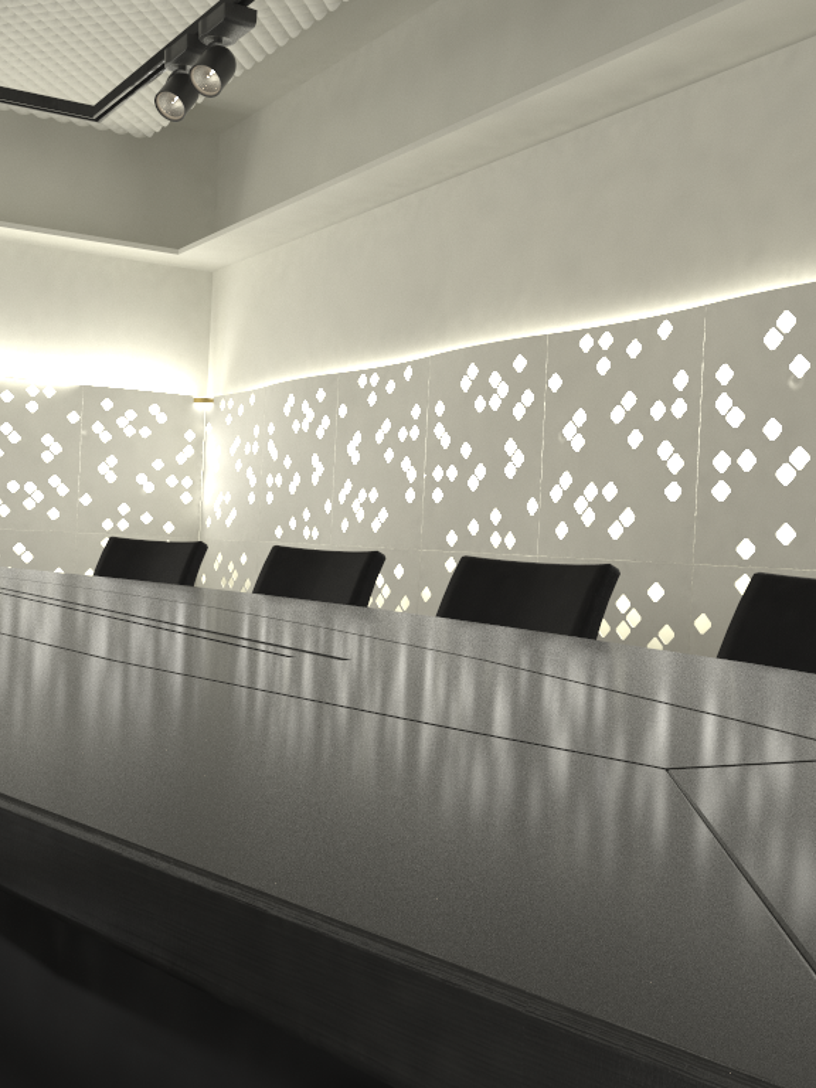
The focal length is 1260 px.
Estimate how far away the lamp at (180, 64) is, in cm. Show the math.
Opposite edges: (191, 24), (175, 121)
True size ≈ 26.1 cm
Size in the image = √((191 - 175)² + (121 - 24)²) = 98 px
Distance = focal length × true size / size in the image = 1260 × 26.1 / 98 = 335.6 cm
